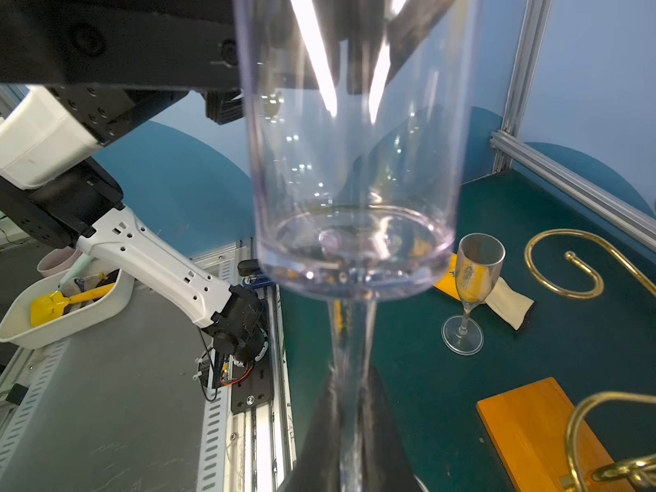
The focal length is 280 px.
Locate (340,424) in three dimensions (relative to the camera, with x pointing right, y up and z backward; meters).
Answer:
(0.004, -0.042, -0.073)

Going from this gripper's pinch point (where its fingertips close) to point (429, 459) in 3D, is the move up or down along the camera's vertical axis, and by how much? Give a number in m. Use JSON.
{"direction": "down", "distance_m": 0.232}

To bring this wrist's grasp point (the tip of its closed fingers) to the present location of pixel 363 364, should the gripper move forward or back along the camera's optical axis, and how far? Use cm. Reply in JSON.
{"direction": "back", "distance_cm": 2.3}

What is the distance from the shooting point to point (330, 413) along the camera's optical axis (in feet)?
0.245

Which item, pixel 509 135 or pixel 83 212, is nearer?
pixel 83 212

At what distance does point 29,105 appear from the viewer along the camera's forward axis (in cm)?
23.3

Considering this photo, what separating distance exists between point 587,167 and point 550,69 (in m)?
0.221

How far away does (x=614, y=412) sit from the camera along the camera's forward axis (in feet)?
1.243

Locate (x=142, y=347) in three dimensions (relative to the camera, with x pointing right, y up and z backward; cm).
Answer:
(-39.5, -19.9, -62.8)

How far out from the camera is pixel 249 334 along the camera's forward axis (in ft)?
1.604

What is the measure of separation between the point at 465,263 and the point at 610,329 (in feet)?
1.068

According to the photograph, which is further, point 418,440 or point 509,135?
point 509,135

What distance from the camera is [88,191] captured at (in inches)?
12.82

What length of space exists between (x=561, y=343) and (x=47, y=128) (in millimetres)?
703

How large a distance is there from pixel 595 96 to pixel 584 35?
112 mm

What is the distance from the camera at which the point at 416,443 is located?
1.347ft

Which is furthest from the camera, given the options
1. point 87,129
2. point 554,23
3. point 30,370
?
point 30,370

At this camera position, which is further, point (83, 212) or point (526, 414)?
point (526, 414)

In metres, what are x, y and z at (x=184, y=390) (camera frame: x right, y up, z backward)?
(-0.264, -0.248, -0.543)

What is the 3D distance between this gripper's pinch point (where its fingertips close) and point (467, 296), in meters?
0.359

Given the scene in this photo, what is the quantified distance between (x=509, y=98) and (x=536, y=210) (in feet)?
0.901

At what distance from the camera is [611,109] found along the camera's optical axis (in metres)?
0.485

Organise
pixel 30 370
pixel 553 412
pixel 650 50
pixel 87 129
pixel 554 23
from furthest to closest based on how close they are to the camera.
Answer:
pixel 30 370
pixel 554 23
pixel 650 50
pixel 553 412
pixel 87 129

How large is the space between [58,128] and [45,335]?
65.4 cm

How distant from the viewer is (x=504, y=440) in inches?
14.73

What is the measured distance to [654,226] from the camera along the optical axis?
0.463 metres

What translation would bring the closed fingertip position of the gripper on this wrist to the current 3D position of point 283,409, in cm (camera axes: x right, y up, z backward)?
(-7.9, -21.0, -38.8)
